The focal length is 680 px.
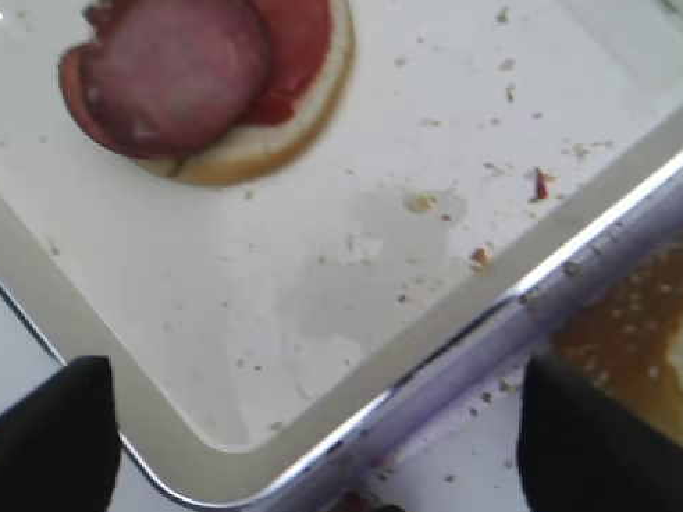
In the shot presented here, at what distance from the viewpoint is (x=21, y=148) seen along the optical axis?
0.246 metres

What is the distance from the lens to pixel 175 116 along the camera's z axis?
0.666ft

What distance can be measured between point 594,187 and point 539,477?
0.435 ft

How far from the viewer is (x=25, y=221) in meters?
0.247

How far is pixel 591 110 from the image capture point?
22.2 centimetres

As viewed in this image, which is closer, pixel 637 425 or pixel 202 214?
pixel 637 425

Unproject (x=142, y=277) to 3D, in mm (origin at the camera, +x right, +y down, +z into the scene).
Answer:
(-72, 8, 243)

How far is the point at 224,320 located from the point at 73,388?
13.9 centimetres

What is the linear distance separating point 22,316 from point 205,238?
65mm

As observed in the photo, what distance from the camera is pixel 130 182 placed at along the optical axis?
242 mm

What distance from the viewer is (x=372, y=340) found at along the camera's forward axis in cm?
23.5

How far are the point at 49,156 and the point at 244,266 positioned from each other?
0.083m

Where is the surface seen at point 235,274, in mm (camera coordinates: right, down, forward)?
(-37, 7, 239)

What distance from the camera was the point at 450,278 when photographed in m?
0.230

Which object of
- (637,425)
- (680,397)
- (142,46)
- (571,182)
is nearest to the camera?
(637,425)

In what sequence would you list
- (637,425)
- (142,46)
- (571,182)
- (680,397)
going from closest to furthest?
1. (637,425)
2. (680,397)
3. (142,46)
4. (571,182)

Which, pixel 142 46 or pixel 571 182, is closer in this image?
pixel 142 46

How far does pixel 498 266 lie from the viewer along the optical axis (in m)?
0.226

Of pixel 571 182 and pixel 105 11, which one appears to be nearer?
pixel 105 11

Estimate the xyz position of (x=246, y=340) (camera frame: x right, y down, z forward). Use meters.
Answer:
(-0.033, 0.030, 0.240)

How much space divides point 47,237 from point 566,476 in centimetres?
20.5

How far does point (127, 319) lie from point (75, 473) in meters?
0.148

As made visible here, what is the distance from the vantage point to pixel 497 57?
224 mm
